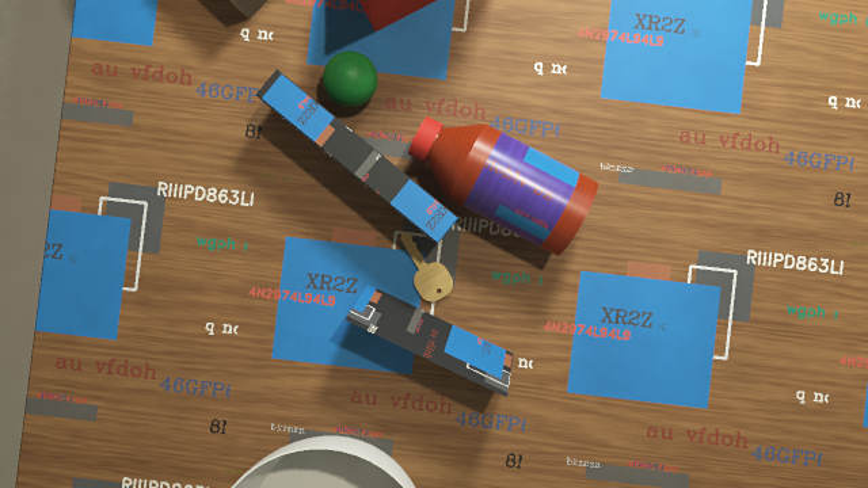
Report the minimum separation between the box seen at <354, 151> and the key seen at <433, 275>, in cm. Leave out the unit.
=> 0.7
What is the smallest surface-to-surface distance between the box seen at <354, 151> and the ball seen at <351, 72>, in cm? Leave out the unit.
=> 1.0
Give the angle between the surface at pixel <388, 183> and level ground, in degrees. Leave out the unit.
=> 0
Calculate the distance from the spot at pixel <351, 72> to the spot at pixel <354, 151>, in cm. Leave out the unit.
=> 5.7
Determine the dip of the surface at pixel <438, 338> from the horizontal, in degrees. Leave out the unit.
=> 67
